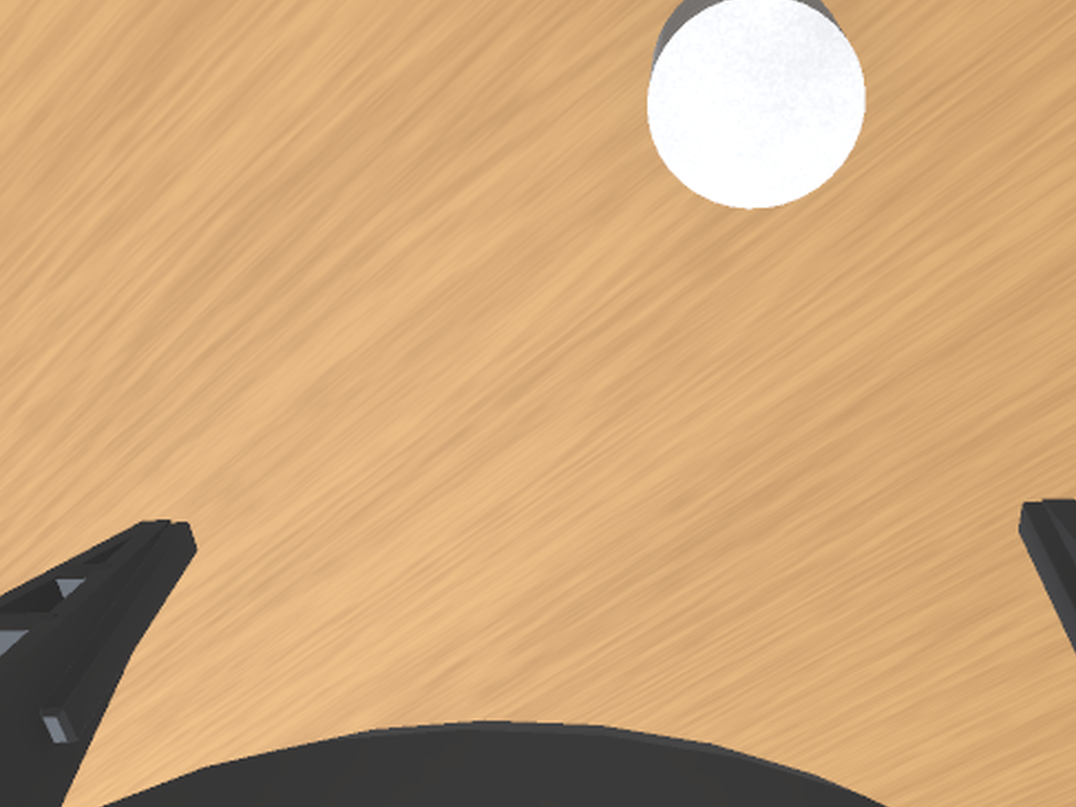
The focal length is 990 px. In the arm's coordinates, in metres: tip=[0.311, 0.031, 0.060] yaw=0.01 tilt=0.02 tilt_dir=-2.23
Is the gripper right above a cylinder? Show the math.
Cylinder: at (754, 91)
Going straight down, the gripper lands at: (642, 176)
Error right in the picture: about 0.020 m
Error up in the picture: about 0.023 m
Picture right, in the arm's axes = (cos(yaw), sin(yaw)) = (cos(0.01), sin(0.01)) = (1.000, 0.010)
Picture up, in the arm's axes = (-sin(yaw), cos(yaw)) = (-0.010, 1.000)
Move = error right * picture right + error up * picture up = 0.020 * (1.000, 0.010) + 0.023 * (-0.010, 1.000) = (0.020, 0.023) m
Target = tip + move = (0.311, 0.031) + (0.020, 0.023) = (0.331, 0.054) m
Length of the move = sqrt(0.020^2 + 0.023^2) = 0.030 m
Lined up (within 0.02 m)? 0.030 >= 0.02, so no
